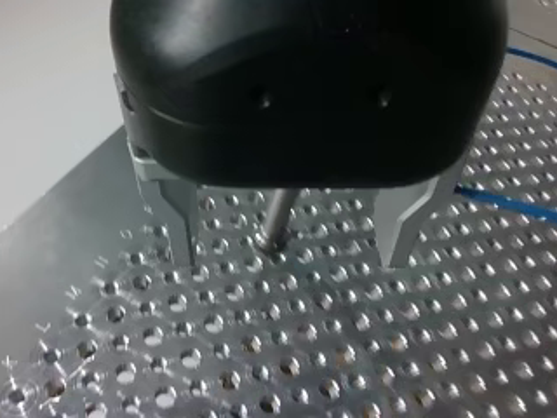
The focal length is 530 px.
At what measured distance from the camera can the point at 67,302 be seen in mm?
235

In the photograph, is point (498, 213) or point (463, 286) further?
point (498, 213)

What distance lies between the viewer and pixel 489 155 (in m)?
0.357

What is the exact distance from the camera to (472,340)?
268 mm

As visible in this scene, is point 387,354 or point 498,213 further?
point 498,213

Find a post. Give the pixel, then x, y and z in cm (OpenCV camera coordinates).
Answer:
[275, 222], at (-0.1, 0.6, 26.2)

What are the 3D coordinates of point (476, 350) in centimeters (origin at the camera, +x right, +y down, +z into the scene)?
(9.7, 7.0, 26.4)

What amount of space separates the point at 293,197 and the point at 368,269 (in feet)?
0.213

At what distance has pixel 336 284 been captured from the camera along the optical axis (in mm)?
271

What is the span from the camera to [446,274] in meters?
0.290

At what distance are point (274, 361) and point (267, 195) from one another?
9.7cm

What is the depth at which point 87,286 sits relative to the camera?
0.794ft

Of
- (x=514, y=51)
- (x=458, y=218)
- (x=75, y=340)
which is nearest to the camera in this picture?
(x=75, y=340)

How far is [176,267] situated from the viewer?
10.15 inches

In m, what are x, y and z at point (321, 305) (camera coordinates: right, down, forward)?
(0.021, 0.049, 0.267)

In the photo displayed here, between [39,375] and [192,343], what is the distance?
6.5cm

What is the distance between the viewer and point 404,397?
0.241m

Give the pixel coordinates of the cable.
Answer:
(530, 209)

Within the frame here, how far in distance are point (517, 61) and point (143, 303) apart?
0.359 metres
